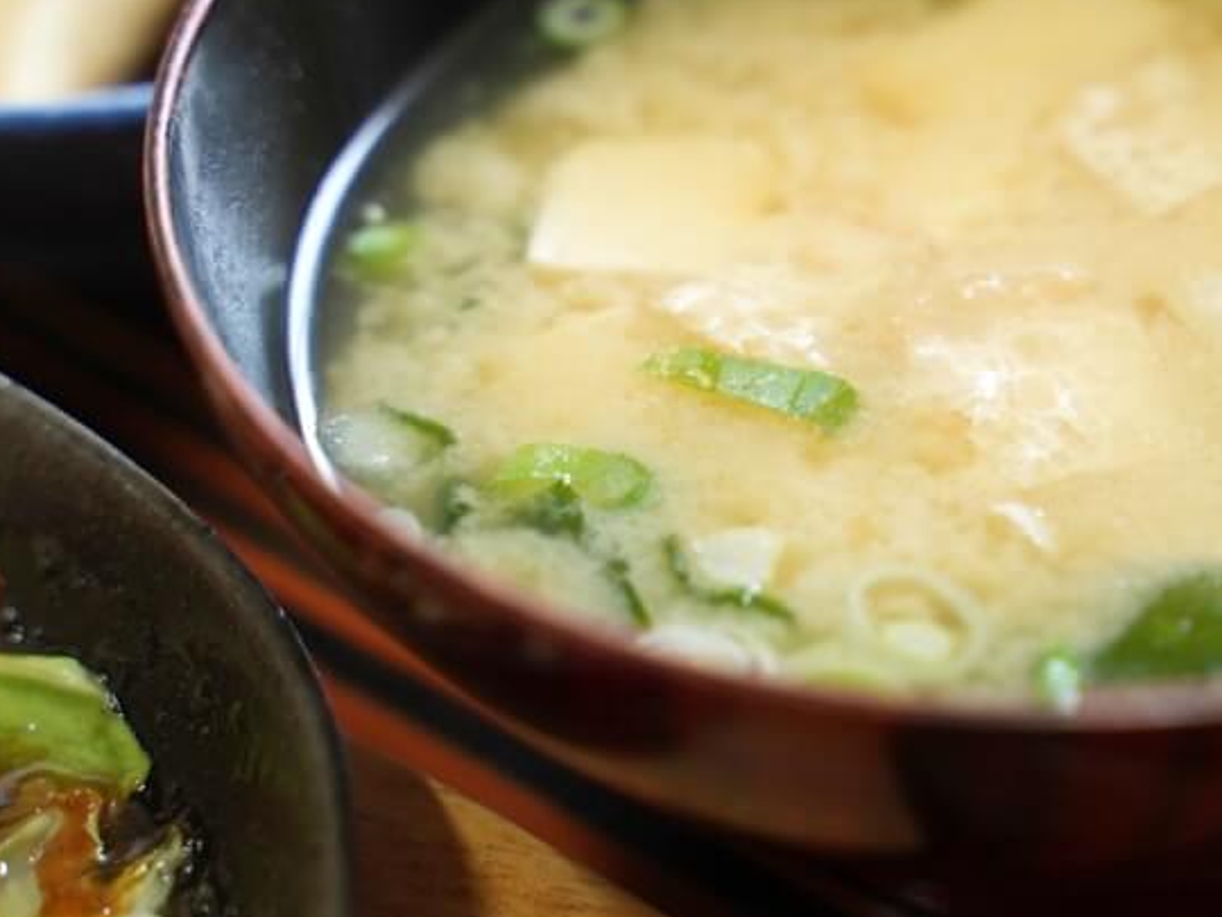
Is it the white tofu piece seen at x=1021, y=41 or the green onion slice seen at x=761, y=383 that's closer to the camera?
the green onion slice
Camera distance of the point at x=919, y=562?
18.8 centimetres
How much is the distance from the green onion slice seen at x=761, y=383 to the point at x=476, y=395?
1.7 centimetres
Distance of the point at x=1216, y=472 from the lens?
19.2 centimetres
Distance of the point at x=1100, y=254 from the lens?
20.8 centimetres
